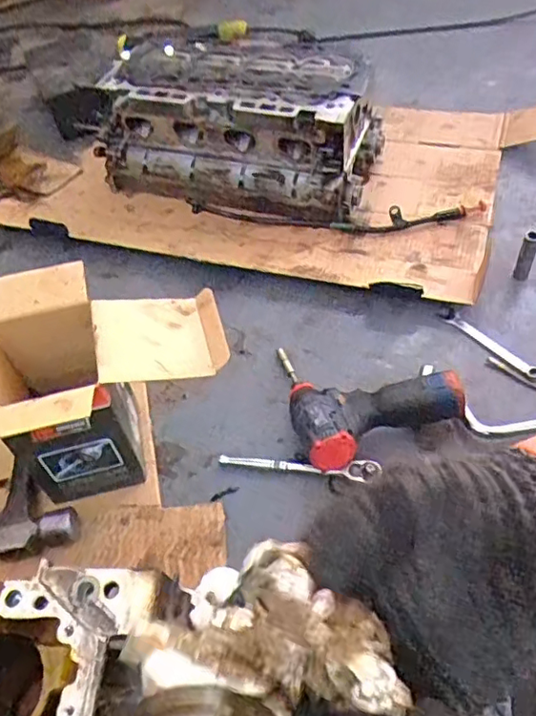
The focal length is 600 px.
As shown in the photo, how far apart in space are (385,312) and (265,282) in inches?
7.38

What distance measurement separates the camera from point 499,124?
106.6 centimetres

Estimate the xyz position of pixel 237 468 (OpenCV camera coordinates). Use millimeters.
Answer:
(-37, 134, 727)

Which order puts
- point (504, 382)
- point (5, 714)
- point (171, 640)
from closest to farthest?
1. point (171, 640)
2. point (5, 714)
3. point (504, 382)

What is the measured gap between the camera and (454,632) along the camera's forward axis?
0.23m

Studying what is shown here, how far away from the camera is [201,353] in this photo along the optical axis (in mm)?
614

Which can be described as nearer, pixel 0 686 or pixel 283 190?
pixel 0 686

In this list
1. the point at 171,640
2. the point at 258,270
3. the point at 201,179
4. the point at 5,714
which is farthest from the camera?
the point at 201,179

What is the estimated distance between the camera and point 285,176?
0.98 meters

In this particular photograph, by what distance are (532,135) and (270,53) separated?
19.30 inches

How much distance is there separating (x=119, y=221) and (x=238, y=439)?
494mm

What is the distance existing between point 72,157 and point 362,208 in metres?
0.67

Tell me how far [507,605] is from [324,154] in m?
0.82

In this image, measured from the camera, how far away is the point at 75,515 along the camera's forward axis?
0.70 meters

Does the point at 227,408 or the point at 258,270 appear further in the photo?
the point at 258,270

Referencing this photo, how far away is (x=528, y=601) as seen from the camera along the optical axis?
221 mm

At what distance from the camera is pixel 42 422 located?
1.746 feet

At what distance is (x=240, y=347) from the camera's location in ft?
2.81

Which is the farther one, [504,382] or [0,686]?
[504,382]

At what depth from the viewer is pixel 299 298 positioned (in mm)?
893

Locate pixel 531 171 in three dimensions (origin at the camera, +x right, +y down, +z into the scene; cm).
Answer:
(45.6, -32.2, 102.5)

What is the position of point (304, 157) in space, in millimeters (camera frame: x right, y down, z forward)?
(59, -320, 947)

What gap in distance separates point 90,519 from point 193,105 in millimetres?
666
